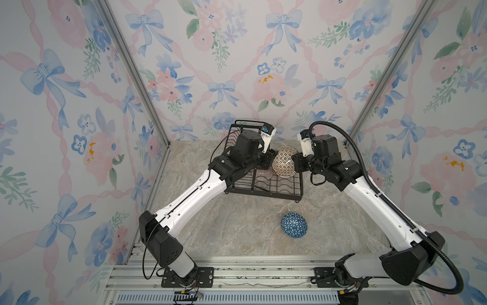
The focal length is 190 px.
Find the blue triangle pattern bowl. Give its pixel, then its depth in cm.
(293, 224), 88.5 cm
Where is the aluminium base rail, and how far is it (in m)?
(278, 280), 0.759 m
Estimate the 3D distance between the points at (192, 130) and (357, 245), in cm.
106.9
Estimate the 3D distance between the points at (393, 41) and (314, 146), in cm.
68.0
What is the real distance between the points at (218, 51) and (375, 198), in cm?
83.4
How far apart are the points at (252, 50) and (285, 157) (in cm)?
50.4
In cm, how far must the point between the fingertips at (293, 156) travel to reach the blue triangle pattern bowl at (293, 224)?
33.5
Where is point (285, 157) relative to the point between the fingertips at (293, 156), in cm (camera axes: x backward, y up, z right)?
-0.7, -0.2, -2.9
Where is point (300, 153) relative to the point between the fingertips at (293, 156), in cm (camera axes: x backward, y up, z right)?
9.9, 0.9, 0.3
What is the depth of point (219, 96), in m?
1.02
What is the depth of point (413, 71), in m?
0.79
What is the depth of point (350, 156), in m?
1.22
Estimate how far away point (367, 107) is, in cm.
103.7
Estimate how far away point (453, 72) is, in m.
0.63
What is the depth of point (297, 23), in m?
0.78
